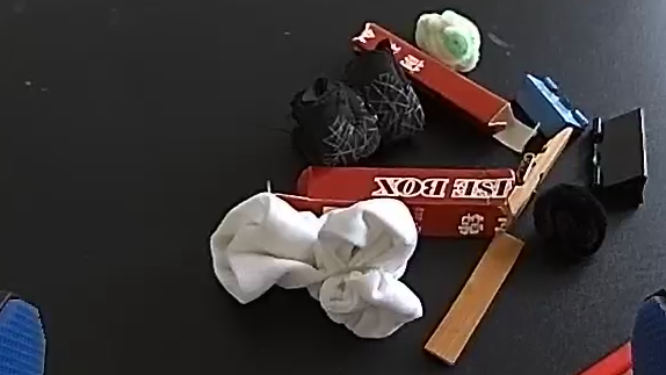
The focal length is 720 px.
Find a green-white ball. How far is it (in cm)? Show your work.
Pixel: (449, 40)
Edges: (415, 21), (481, 54)
Span in the image = √((481 - 415)² + (54 - 21)²) = 74 px
True span ≈ 3.6 cm
Distance = focal length × true span / span in the image = 720 × 3.6 / 74 = 35.0 cm
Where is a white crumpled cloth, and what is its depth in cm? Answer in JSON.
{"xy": [319, 258], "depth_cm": 23.1}
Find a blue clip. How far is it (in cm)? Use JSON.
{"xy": [549, 105], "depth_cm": 30.8}
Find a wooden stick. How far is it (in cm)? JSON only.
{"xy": [478, 298], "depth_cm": 25.1}
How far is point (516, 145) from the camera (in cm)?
30.5
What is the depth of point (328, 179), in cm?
27.1
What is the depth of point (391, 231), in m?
0.222
